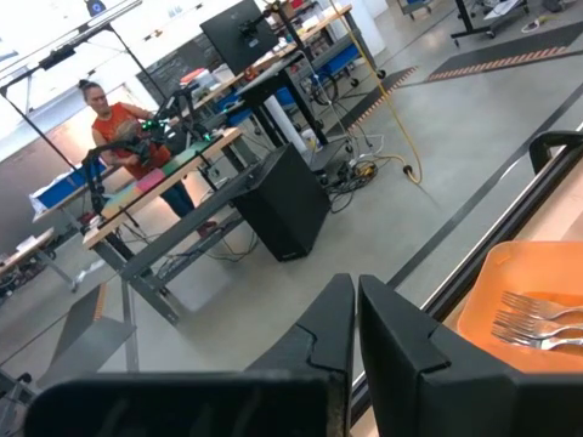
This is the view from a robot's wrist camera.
Question: What is the depth value of the orange bin at (510, 273) (cm)?
Answer: 40 centimetres from the camera.

Question: Is point (60, 26) located more distant from the camera compared to point (524, 61)?
Answer: yes

Question: Between point (12, 142) and point (390, 180), which is further from where the shot was taken?
Answer: That's point (12, 142).

Question: Less than 200 centimetres between the lens and point (226, 342)?
Answer: no

Question: What depth would a depth sensor at the camera report for point (60, 254) (cm)?
Answer: The camera is 554 centimetres from point (60, 254).

